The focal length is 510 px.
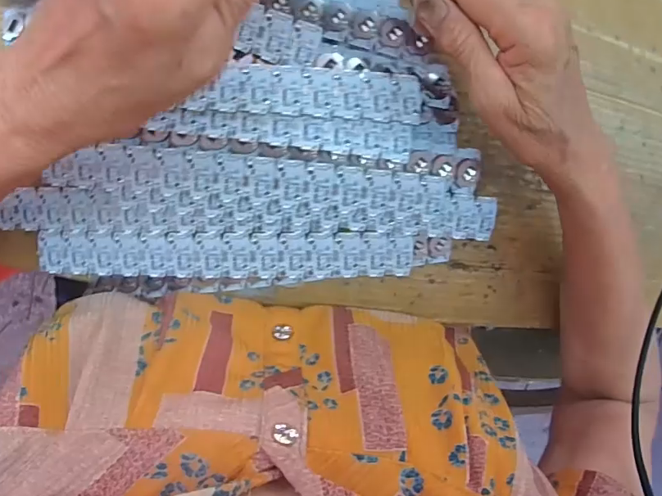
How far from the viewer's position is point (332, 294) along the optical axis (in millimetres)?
350

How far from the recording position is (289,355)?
300 millimetres

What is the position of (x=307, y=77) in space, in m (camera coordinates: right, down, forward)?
(-0.011, -0.098, 0.280)

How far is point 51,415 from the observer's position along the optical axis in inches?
8.27

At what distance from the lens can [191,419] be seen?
227 millimetres

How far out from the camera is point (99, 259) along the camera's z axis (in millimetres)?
306

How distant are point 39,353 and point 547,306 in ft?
1.199

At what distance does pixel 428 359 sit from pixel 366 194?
0.108m

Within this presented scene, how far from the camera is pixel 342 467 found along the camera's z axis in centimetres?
22.1

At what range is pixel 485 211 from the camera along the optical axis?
32.9 centimetres

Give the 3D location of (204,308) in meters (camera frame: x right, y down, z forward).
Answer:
(-0.079, 0.039, 0.311)

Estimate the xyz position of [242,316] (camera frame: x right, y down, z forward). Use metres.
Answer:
(-0.056, 0.045, 0.320)

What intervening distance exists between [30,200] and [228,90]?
0.152m

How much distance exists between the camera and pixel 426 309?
0.364 m

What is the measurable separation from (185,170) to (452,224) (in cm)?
17.5

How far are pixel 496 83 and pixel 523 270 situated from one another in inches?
7.42

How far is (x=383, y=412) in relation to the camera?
255 millimetres
